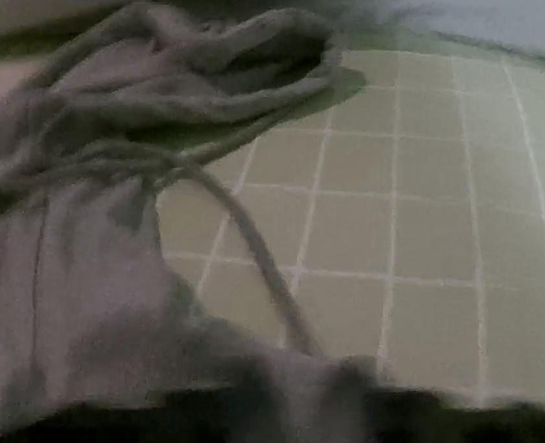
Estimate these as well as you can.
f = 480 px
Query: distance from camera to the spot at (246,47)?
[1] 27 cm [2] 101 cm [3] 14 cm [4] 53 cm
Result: 1
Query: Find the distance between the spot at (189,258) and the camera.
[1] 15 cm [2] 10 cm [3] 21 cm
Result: 3
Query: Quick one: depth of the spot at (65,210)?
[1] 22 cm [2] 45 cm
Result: 1
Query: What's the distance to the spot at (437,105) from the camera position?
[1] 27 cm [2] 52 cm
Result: 1
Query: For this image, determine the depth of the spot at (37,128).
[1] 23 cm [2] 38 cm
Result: 1
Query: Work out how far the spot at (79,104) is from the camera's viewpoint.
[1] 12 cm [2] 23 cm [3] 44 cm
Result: 2
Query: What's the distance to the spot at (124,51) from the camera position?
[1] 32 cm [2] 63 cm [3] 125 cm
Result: 1
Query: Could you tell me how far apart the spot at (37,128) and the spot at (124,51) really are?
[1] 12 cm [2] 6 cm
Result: 1
